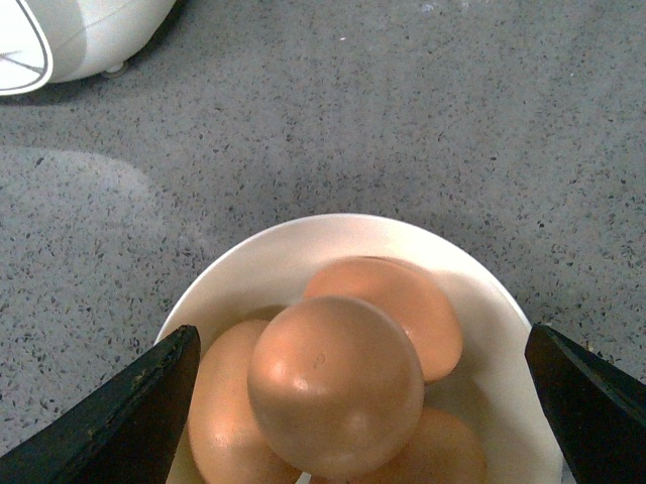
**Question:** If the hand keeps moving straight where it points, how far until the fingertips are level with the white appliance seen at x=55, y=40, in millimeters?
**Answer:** 148 mm more.

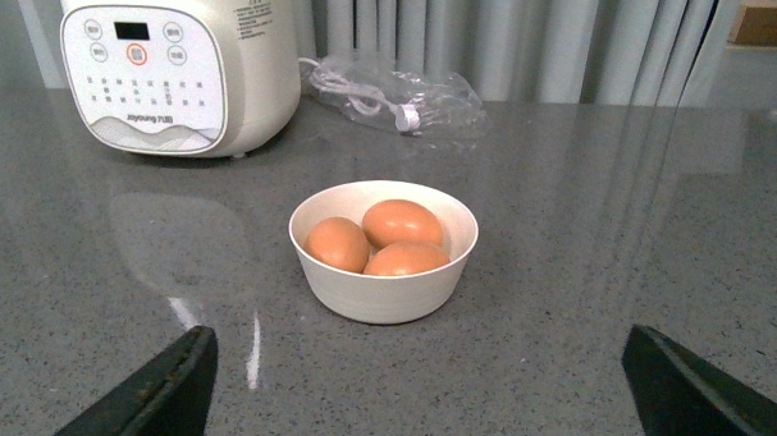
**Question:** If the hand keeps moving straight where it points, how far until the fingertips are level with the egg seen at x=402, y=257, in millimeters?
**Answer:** 170 mm more.

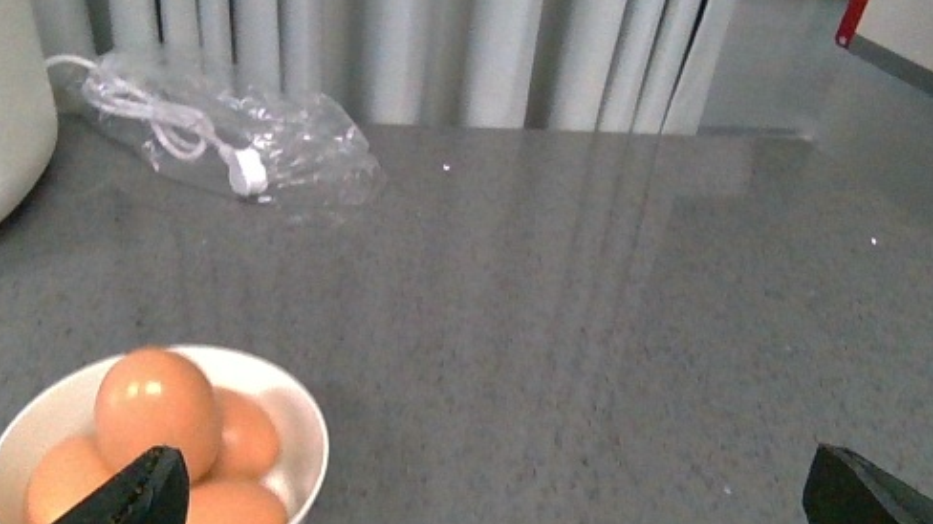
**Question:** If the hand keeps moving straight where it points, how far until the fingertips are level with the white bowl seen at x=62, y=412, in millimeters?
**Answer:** 157 mm more.

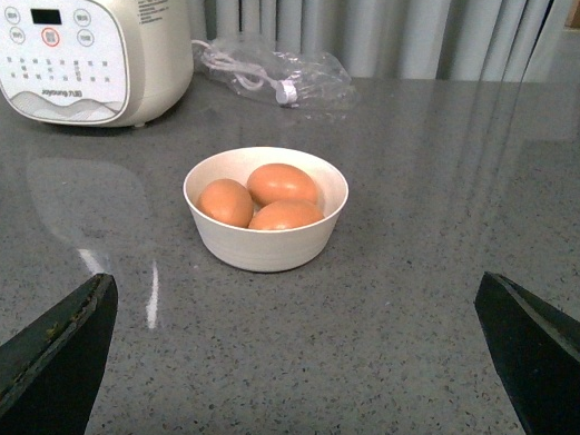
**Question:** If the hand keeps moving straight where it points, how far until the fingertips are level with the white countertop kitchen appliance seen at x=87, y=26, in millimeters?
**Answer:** 372 mm more.

